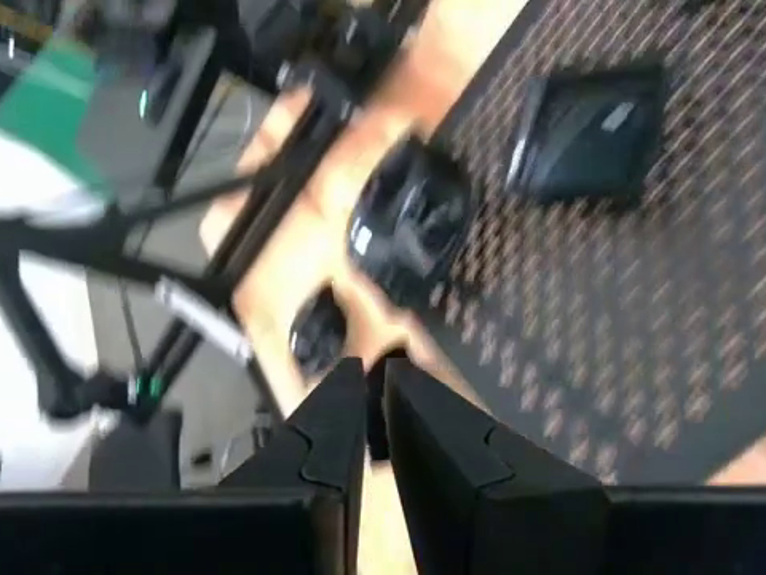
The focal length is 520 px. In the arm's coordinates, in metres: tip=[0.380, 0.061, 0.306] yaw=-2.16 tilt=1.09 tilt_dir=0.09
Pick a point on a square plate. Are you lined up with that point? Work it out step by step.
Square plate: pixel (594, 131)
Spot straight below the gripper: (663, 436)
Offset right in the picture: about 0.008 m (measured parallel to the ground, though from here the point appears left of the landing spot)
Offset up in the picture: about 0.134 m
Picture right, in the arm's axes = (cos(yaw), sin(yaw)) = (cos(-2.16), sin(-2.16)) = (-0.556, -0.831)
Picture up, in the arm's axes = (-sin(yaw), cos(yaw)) = (0.831, -0.556)
Move = offset right * picture right + offset up * picture up = 0.008 * (-0.556, -0.831) + 0.134 * (0.831, -0.556) = (0.107, -0.081) m
New position = tip + move = (0.380, 0.061) + (0.107, -0.081) = (0.487, -0.020) m
Length of the move = sqrt(0.107^2 + (-0.081)^2) = 0.134 m
Lined up (within 0.02 m)? 0.134 >= 0.02, so no
